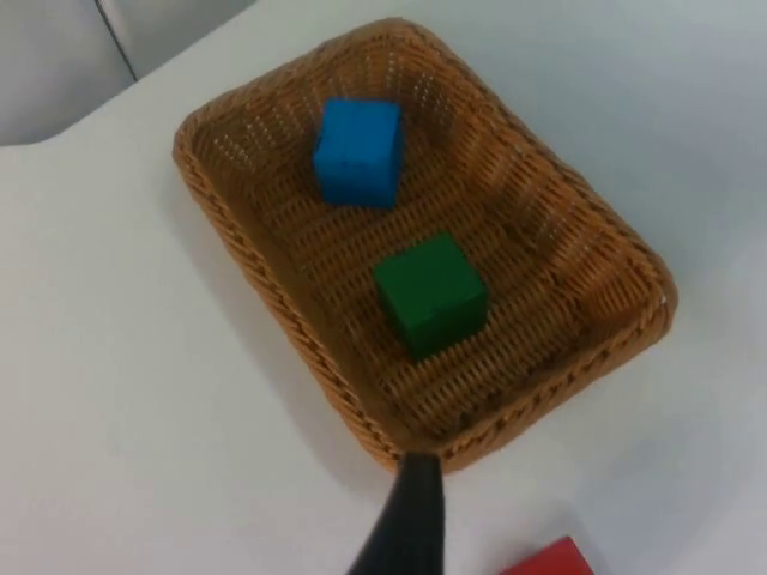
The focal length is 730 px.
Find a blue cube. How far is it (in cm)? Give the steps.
Position in the image: (357, 152)
Edges: (355, 204), (360, 100)
Apparent span = √((360 − 355)² + (204 − 100)²) = 104 px
Real span ≈ 6.8 cm
Depth = focal length × real span / apparent span = 730 × 6.8 / 104 = 47.7 cm
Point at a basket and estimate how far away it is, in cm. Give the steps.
Position in the image: (584, 296)
Edges: (281, 324), (545, 145)
Apparent span = √((545 − 281)² + (324 − 145)²) = 319 px
Real span ≈ 19.6 cm
Depth = focal length × real span / apparent span = 730 × 19.6 / 319 = 44.9 cm
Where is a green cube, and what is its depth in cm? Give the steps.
Position in the image: (433, 294)
Edges: (410, 248), (457, 341)
Apparent span = √((457 − 410)² + (341 − 248)²) = 104 px
Real span ≈ 6.4 cm
Depth = focal length × real span / apparent span = 730 × 6.4 / 104 = 44.9 cm
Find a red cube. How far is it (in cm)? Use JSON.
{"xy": [560, 557], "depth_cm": 35.9}
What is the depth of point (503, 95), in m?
0.561
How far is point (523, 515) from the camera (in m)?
0.416
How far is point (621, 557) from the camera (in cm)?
40.3
